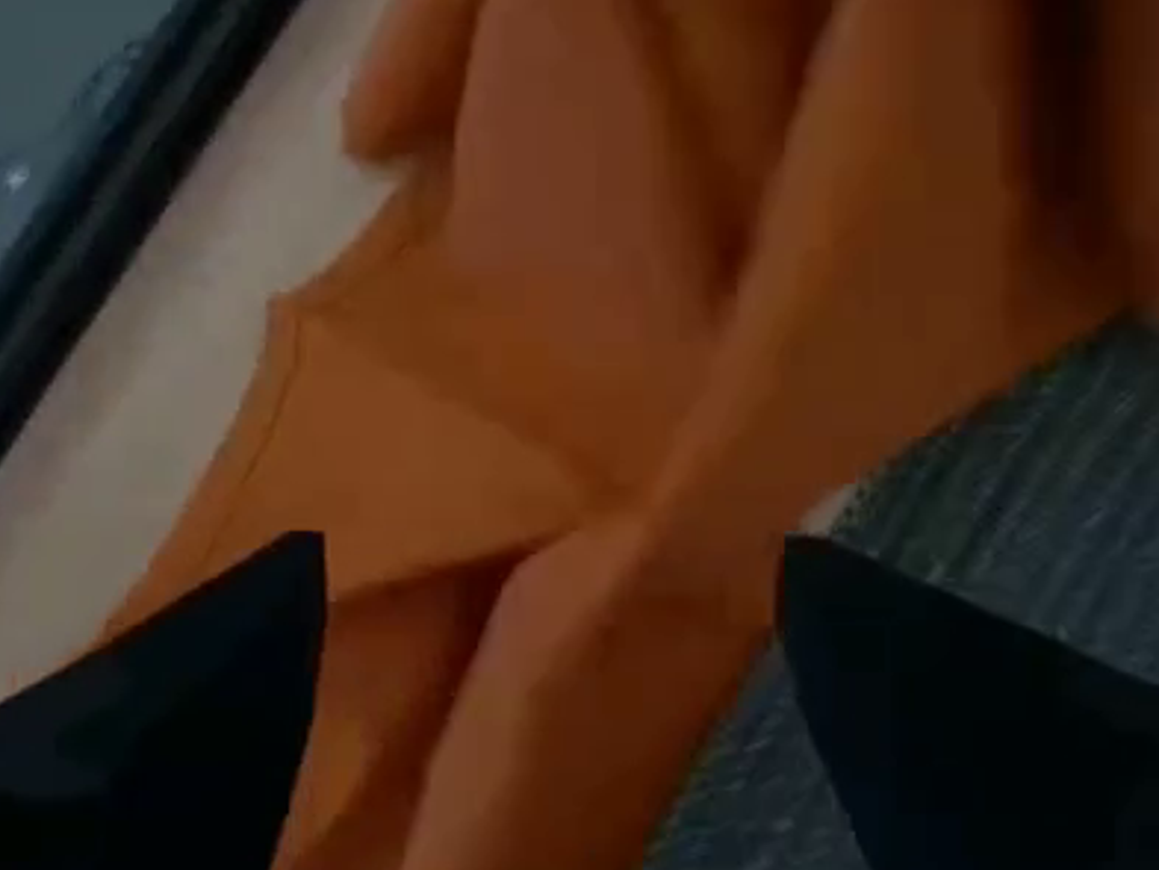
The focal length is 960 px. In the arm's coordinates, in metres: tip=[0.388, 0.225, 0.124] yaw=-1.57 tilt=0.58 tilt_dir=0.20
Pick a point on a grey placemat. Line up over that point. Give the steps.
Grey placemat: pixel (1151, 505)
Where the gripper would land: (569, 595)
Error right in the picture ≈ 0.129 m
Error up in the picture ≈ 0.019 m
Picture right, in the arm's axes = (cos(yaw), sin(yaw)) = (cos(-1.57), sin(-1.57)) = (0.001, -1.000)
Picture up, in the arm's axes = (-sin(yaw), cos(yaw)) = (1.000, 0.001)
Move = error right × picture right + error up × picture up = 0.129 × (0.001, -1.000) + 0.019 × (1.000, 0.001) = (0.019, -0.129) m
Goal = tip + move = (0.388, 0.225) + (0.019, -0.129) = (0.407, 0.096) m
Distance to move = √(0.019² + (-0.129)²) = 0.130 m
Lined up before the move (within 0.02 m)? 0.130 ≥ 0.02, so no
